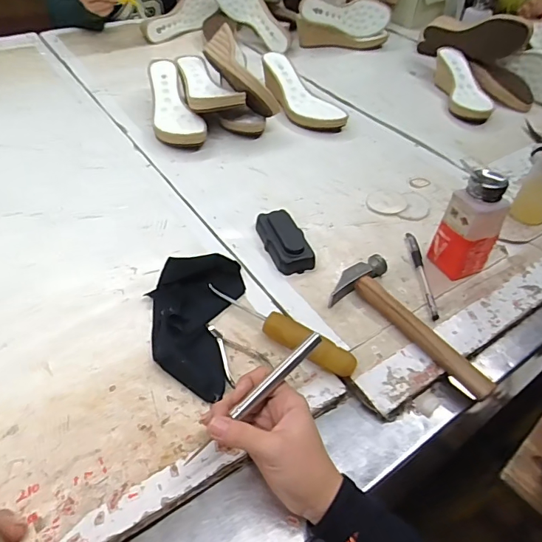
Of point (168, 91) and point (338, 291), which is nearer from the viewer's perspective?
point (338, 291)

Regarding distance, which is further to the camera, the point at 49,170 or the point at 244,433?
the point at 49,170

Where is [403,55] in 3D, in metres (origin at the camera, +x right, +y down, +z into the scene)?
(0.327, -0.531, 1.092)

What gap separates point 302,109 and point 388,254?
368 millimetres

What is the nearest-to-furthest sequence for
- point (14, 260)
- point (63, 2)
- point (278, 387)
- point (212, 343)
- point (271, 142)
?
point (278, 387) → point (212, 343) → point (14, 260) → point (271, 142) → point (63, 2)

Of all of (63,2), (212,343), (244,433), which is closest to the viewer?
(244,433)

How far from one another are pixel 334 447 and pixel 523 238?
41.9 centimetres

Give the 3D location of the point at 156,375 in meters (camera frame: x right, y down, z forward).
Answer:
(-0.115, 0.104, 0.441)

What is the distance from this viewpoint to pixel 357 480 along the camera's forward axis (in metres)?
0.400

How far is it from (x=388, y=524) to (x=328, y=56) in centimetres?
105.5

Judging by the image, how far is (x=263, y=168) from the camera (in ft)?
2.401

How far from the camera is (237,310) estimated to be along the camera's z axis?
0.507 meters

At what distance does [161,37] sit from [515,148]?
84.6cm

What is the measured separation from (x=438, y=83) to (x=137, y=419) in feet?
2.953

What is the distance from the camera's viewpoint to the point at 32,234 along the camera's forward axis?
57.9 centimetres

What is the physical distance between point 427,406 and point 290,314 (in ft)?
0.572

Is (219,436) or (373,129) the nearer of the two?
(219,436)

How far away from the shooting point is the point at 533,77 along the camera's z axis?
0.902 metres

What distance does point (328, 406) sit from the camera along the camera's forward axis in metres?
0.438

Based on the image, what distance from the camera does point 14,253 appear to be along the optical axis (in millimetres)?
552

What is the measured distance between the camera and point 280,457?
33.4 centimetres

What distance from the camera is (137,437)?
396 millimetres

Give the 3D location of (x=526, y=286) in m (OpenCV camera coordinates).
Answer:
(0.321, 0.020, 0.556)
